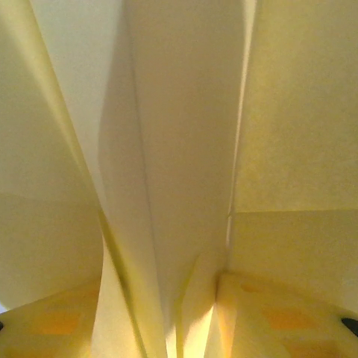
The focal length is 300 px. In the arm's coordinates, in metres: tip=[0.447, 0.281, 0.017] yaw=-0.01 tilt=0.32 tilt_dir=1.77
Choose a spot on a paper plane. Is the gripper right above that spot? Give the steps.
Paper plane: pixel (177, 112)
Spot straight below the gripper: (168, 290)
Error right in the image ≈ 0.004 m
Error up in the image ≈ 0.054 m
Image right, in the arm's axes = (cos(yaw), sin(yaw)) = (cos(-0.01), sin(-0.01)) = (1.000, -0.010)
Image up, in the arm's axes = (-sin(yaw), cos(yaw)) = (0.010, 1.000)
Move = error right × image right + error up × image up = 0.004 × (1.000, -0.010) + 0.054 × (0.010, 1.000) = (0.005, 0.054) m
New position = tip + move = (0.447, 0.281) + (0.005, 0.054) = (0.452, 0.335) m
Distance to move = √(0.005² + 0.054²) = 0.054 m
Lined up (within 0.02 m)? 0.054 ≥ 0.02, so no
